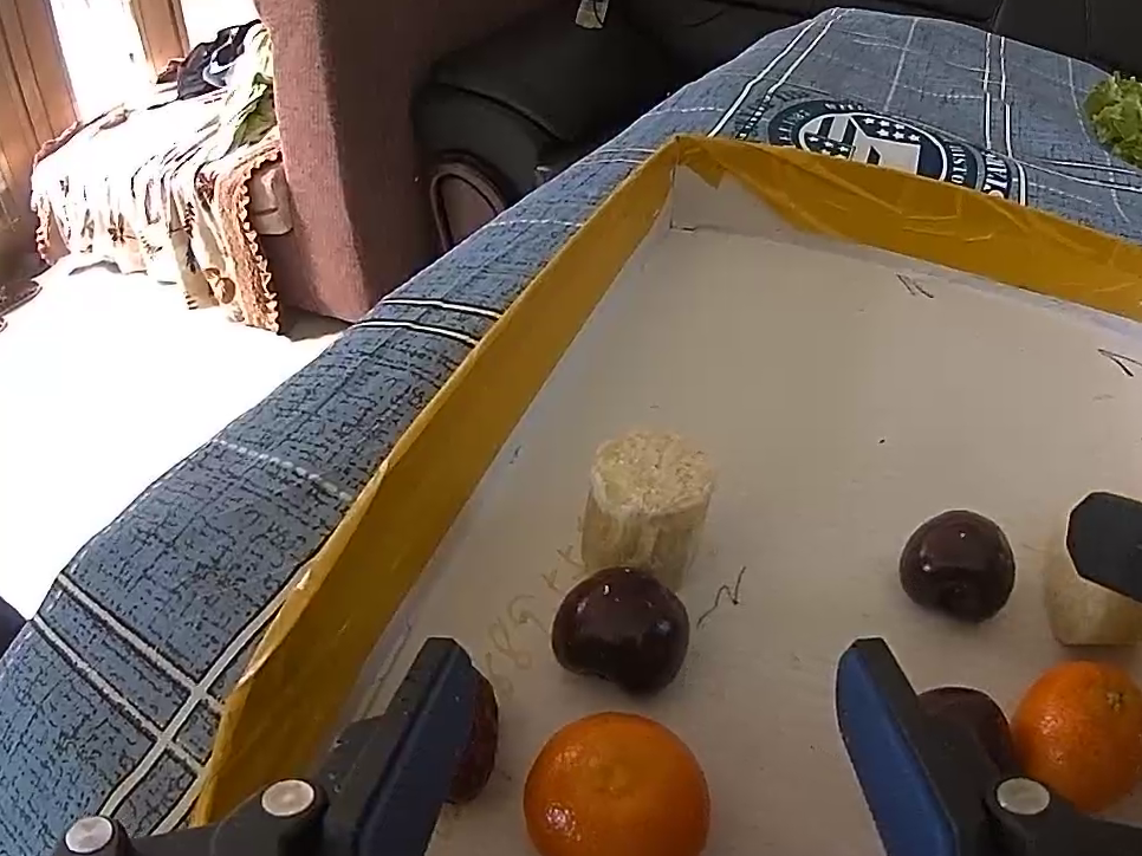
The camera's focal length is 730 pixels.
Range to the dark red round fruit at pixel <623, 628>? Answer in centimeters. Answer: 14.7 centimeters
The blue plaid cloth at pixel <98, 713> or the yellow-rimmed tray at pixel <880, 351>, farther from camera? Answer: the yellow-rimmed tray
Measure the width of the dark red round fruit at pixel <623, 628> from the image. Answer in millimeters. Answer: 28 millimeters
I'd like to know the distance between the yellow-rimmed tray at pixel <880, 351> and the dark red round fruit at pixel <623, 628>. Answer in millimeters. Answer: 145 millimeters
